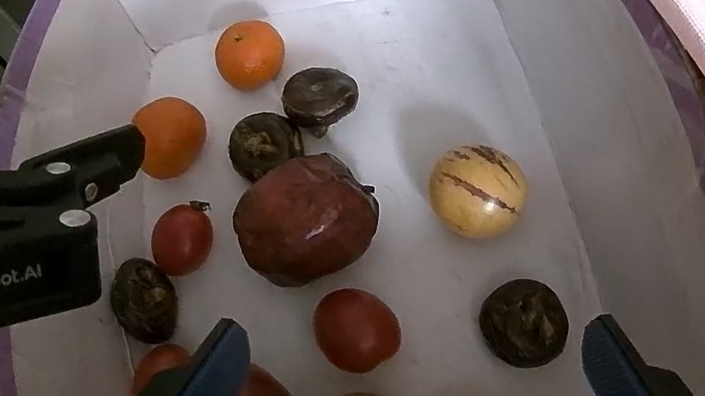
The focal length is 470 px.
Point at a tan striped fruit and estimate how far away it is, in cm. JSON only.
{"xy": [476, 185], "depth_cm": 20.0}
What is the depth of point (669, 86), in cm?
14.3
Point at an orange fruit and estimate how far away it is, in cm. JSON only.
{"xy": [250, 52], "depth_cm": 23.4}
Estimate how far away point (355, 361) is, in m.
0.191
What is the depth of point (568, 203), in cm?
23.8
